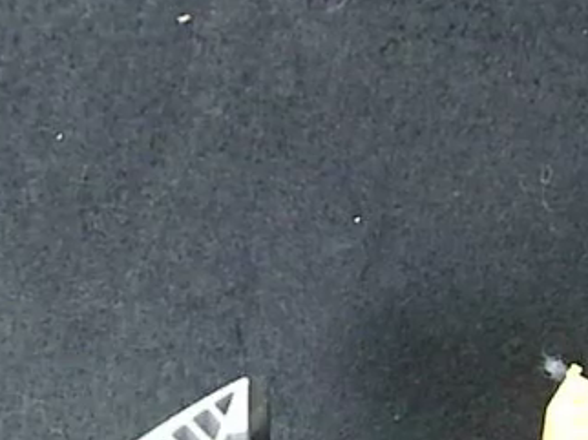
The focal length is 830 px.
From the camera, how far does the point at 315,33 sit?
166mm

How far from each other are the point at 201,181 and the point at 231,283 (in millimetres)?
21

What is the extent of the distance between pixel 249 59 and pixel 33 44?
0.043 m

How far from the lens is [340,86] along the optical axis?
165 mm

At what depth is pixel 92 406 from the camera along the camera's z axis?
164 mm

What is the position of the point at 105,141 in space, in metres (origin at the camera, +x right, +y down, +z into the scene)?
(-0.038, -0.015, 0.167)

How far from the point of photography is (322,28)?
0.166m

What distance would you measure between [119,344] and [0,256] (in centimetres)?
2.9

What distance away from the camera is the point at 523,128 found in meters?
0.163

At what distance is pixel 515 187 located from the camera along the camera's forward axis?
0.162m

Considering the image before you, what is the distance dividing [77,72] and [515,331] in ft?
0.330

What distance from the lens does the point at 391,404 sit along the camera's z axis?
0.528ft

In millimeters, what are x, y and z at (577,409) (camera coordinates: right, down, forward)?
(42, 28, 120)

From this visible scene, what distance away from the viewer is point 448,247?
0.533ft

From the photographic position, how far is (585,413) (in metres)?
0.119

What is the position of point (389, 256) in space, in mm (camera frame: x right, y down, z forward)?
(19, 7, 163)

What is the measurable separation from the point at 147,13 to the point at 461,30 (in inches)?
2.44

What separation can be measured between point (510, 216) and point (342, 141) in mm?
36
